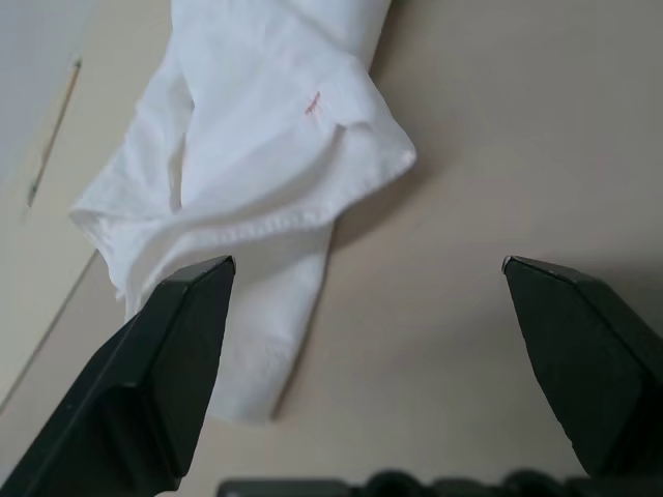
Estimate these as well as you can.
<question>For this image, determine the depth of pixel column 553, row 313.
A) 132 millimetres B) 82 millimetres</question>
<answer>B</answer>
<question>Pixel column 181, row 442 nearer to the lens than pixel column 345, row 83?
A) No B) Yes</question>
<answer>B</answer>
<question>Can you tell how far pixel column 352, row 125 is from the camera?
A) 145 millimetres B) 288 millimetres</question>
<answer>A</answer>
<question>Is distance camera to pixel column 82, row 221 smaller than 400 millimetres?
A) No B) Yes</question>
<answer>B</answer>
